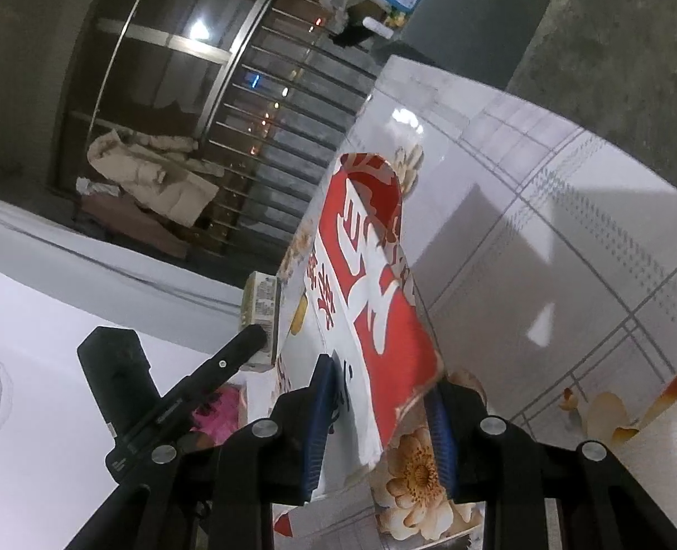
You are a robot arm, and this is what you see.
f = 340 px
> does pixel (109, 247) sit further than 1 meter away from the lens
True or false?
true
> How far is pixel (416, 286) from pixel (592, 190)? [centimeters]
13 centimeters
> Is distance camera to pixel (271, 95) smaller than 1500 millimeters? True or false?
false
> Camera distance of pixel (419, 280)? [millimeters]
232 millimeters
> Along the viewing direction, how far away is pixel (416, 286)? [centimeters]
23 centimeters
